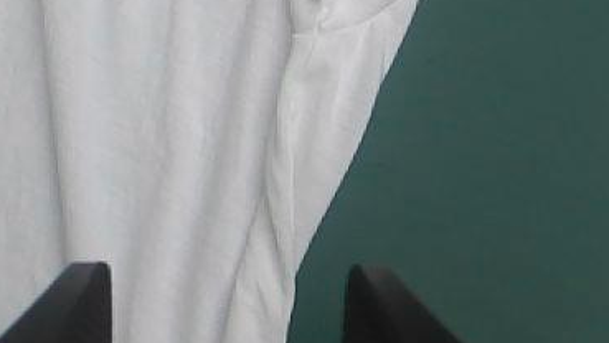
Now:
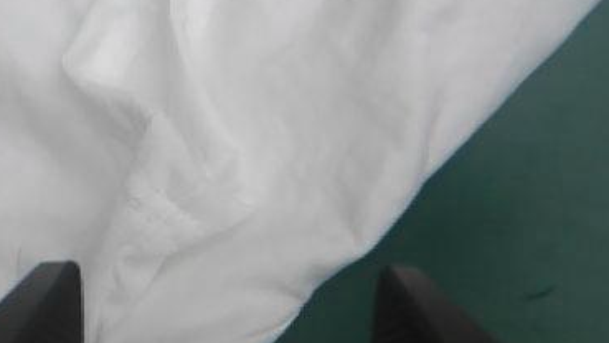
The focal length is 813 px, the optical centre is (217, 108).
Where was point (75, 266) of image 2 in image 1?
on the gripper
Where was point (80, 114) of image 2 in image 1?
hidden
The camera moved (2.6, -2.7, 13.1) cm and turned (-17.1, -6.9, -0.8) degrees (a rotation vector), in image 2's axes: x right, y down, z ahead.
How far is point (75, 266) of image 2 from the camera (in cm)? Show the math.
Match in image 1: it moves with the camera, so can't triangulate
Depth: about 11.7 cm
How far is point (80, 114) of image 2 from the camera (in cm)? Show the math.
Match in image 1: hidden, so can't triangulate
Depth: about 24.1 cm
